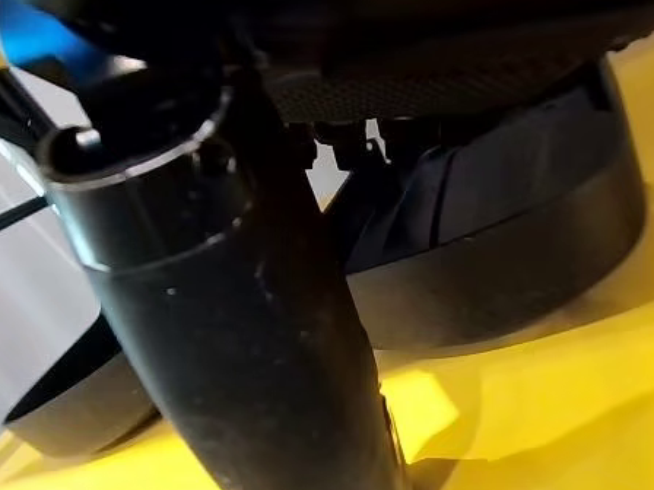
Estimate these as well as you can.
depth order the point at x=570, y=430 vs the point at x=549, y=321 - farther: The point at x=549, y=321.
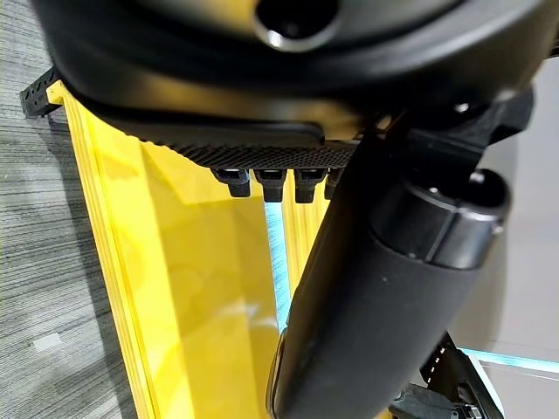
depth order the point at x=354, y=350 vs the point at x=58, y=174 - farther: The point at x=58, y=174.
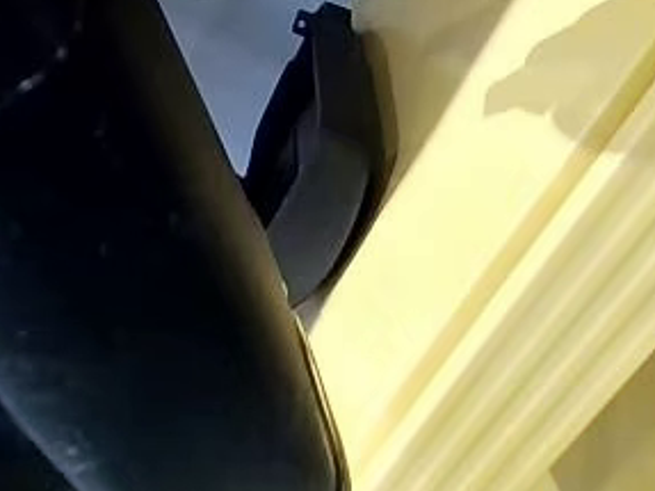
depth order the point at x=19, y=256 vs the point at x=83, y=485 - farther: The point at x=83, y=485.
